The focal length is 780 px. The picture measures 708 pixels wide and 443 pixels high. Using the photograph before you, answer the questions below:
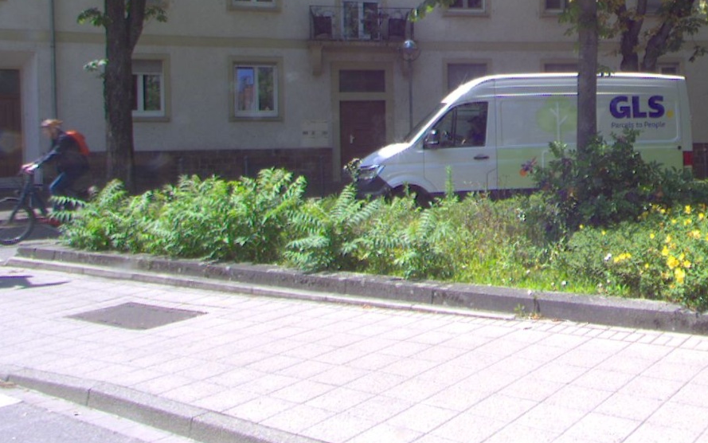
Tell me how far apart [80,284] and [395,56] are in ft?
51.3

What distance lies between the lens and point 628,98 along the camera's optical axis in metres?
12.4

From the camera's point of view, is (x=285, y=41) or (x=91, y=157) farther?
(x=285, y=41)

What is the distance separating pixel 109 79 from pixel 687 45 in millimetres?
16016

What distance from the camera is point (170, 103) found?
2301 cm

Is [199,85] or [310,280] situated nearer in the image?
[310,280]

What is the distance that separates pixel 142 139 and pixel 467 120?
1272 cm

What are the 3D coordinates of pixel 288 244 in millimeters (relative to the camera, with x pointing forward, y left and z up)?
(8548, 640, -217)

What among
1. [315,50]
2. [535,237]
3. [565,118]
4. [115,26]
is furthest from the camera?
[315,50]

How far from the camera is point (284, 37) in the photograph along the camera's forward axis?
76.3 ft

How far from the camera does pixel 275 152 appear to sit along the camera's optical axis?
23.5 metres

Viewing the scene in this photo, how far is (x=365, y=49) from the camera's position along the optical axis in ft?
76.3

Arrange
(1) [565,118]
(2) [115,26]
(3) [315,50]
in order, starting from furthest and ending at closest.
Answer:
1. (3) [315,50]
2. (2) [115,26]
3. (1) [565,118]

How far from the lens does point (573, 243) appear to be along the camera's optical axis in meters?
6.49

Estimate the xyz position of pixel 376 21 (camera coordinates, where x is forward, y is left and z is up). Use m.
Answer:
(22.66, -0.64, 5.56)

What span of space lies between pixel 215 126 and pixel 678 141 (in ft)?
47.1

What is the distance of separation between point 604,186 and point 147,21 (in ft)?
58.2

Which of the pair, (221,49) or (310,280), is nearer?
(310,280)

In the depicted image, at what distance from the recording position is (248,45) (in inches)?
913

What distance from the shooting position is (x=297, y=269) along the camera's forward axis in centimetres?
799

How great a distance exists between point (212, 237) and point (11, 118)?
52.2 ft

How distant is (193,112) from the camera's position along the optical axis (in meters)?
23.1

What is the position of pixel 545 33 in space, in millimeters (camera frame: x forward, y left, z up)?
(23103, -5825, 5523)
